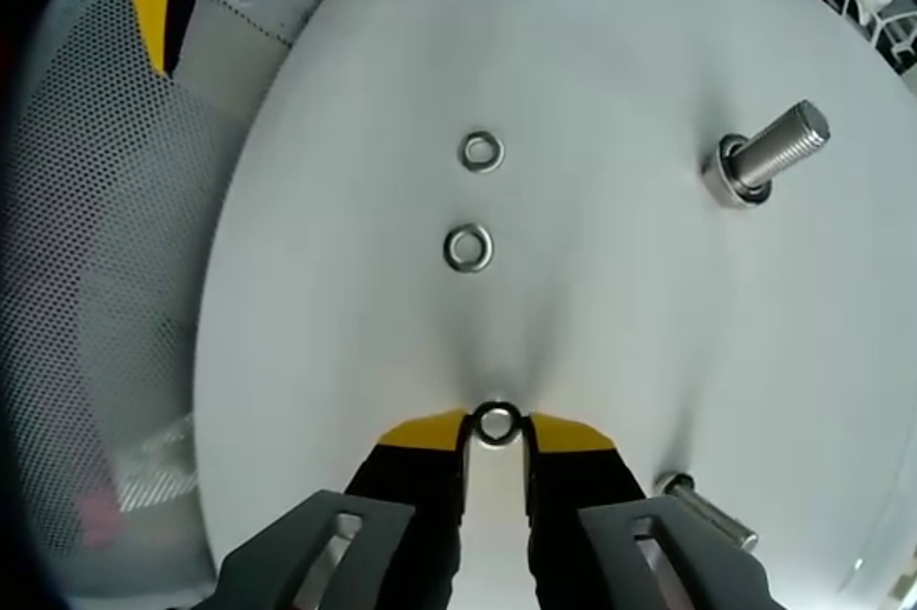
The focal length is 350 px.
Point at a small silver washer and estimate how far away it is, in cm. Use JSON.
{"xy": [459, 262], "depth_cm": 13.5}
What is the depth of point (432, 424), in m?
0.092
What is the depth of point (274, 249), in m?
0.138
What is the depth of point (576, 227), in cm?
13.7
